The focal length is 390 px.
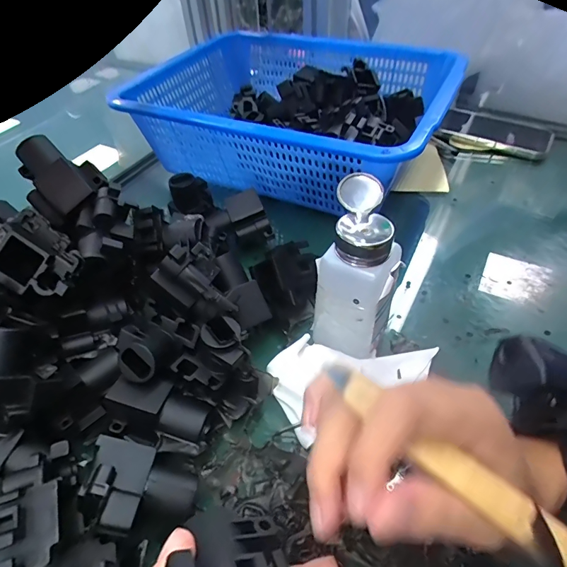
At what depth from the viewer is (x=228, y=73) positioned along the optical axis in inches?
25.55

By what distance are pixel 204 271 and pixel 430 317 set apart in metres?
0.217

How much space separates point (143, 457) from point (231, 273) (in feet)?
0.549

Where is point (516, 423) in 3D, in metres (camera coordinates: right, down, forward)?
(0.128, 0.077, 0.216)

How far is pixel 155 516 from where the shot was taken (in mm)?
253

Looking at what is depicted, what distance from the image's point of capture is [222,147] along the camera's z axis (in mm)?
468

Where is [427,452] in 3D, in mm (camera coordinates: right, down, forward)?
(54, 63, 147)

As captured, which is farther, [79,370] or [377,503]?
[79,370]

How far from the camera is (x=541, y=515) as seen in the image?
5.64 inches

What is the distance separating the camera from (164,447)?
0.273 meters

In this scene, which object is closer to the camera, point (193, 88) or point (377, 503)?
point (377, 503)

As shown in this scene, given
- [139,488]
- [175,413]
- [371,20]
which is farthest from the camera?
[371,20]

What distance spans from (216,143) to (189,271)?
0.233 m

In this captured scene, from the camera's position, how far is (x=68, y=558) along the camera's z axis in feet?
0.755

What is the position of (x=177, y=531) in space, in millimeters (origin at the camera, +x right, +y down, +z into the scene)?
(-40, 94, 149)

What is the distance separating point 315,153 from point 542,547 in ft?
1.175

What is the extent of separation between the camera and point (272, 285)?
0.363 meters

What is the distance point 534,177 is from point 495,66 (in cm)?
18.3

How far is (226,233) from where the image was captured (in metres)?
0.436

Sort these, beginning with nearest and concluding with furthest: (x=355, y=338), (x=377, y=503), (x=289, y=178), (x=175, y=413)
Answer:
(x=377, y=503)
(x=175, y=413)
(x=355, y=338)
(x=289, y=178)

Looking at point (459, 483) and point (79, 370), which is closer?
point (459, 483)

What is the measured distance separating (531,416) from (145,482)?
0.746ft

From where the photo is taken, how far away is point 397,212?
0.588 metres
